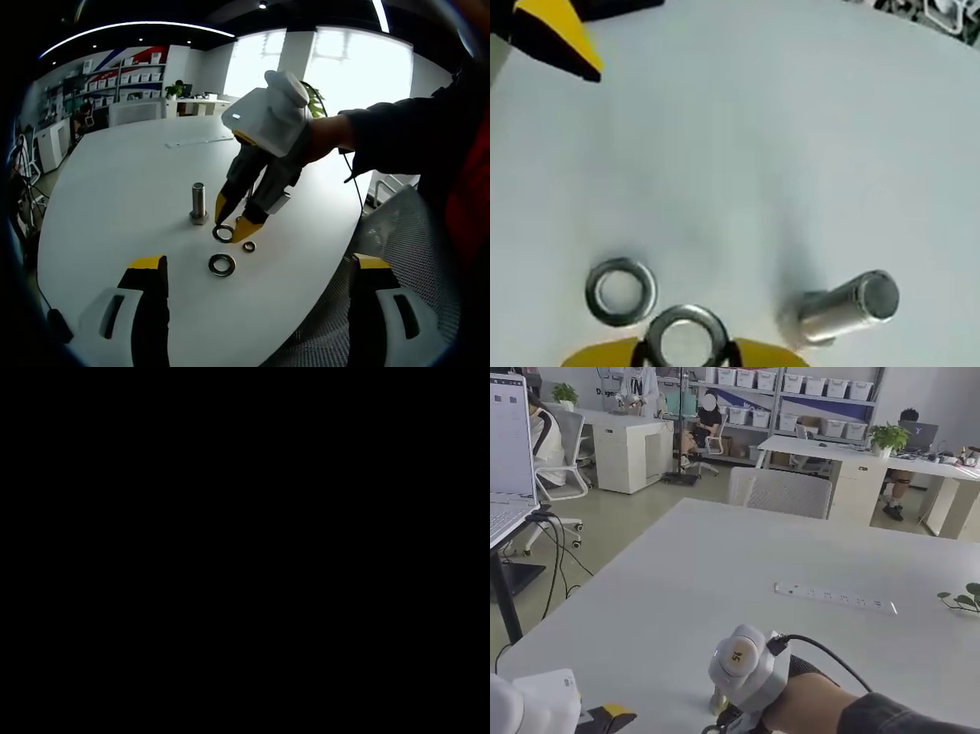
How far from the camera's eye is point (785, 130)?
216mm

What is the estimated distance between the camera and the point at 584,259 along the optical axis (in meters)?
0.147

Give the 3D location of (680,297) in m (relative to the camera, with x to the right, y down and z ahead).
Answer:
(-0.025, 0.056, 0.146)

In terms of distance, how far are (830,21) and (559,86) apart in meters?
0.301

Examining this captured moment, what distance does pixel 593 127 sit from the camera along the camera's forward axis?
19.3cm

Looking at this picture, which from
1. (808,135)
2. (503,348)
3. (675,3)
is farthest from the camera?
(675,3)

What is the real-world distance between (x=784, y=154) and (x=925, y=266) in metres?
0.124

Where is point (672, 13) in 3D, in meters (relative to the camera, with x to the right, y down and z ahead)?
(-0.056, -0.174, 0.285)

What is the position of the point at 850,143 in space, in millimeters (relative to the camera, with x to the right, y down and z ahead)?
(86, -30, 222)

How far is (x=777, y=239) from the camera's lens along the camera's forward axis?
0.562ft

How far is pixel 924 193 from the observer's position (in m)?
0.211

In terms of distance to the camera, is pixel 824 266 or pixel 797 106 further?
pixel 797 106

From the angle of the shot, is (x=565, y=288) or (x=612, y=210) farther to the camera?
(x=612, y=210)

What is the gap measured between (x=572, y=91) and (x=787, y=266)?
194 millimetres

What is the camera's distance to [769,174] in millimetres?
194

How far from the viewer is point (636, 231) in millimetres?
160

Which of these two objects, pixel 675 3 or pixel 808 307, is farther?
pixel 675 3

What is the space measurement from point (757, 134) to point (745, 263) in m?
0.089

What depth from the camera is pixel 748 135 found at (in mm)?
208

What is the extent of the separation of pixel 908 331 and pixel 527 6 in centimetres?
24.8

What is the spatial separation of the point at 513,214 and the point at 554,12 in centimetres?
12.1

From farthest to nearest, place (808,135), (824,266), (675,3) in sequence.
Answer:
(675,3) → (808,135) → (824,266)

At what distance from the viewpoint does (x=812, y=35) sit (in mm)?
299
